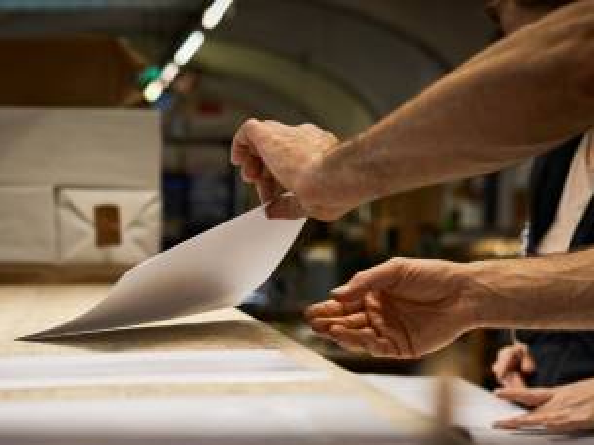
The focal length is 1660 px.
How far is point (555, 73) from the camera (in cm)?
146.0
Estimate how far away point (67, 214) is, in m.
2.782
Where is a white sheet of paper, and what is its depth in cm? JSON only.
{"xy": [112, 424], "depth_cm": 147.1}
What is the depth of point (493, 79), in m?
1.509
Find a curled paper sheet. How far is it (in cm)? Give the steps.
Location: (191, 275)
Edge pixels: (26, 340), (302, 226)
Span in pixels = sqrt((302 - 26)^2 + (340 - 226)^2) = 299 px
True span ≈ 35.7 cm
Depth = focal length * true span / span in pixels = 1660 * 35.7 / 299 = 198.2 cm
